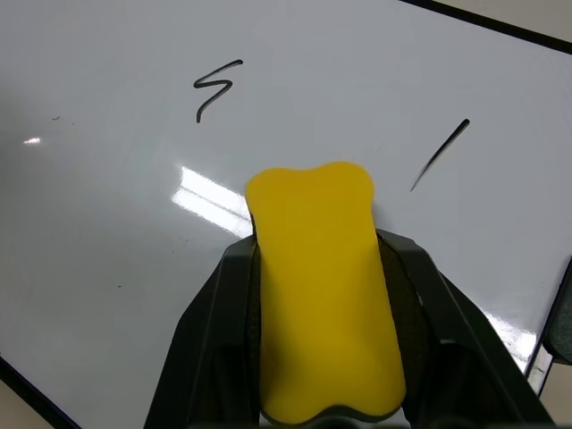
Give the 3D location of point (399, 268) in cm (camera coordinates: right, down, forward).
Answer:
(2.7, 1.2, 8.0)

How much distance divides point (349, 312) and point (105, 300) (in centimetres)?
7.9

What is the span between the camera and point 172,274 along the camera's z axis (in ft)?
0.377

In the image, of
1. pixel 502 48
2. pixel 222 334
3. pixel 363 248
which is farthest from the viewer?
pixel 502 48

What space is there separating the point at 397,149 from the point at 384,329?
0.065 meters

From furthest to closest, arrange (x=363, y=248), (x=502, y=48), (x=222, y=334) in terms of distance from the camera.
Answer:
(x=502, y=48), (x=363, y=248), (x=222, y=334)

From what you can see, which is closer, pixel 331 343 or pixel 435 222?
pixel 331 343

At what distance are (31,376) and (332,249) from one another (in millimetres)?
97

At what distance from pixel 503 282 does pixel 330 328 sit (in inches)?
2.25

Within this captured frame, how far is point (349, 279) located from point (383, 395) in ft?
0.086

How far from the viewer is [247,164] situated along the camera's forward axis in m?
0.127

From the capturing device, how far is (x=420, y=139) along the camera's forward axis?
12.2cm

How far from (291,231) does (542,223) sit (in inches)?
3.06

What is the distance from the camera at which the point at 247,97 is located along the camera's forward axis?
13.7 cm

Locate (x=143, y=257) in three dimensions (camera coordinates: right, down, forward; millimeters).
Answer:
(-46, 15, 118)

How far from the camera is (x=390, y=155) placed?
0.121m

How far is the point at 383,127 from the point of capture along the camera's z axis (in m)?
0.125

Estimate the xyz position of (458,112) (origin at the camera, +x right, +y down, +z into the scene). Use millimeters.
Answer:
(63, -36, 124)

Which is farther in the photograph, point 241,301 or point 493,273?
point 493,273

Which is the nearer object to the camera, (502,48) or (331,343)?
(331,343)

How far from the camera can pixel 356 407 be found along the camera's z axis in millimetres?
73

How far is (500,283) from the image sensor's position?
0.101 meters

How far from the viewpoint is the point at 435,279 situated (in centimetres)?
7.3
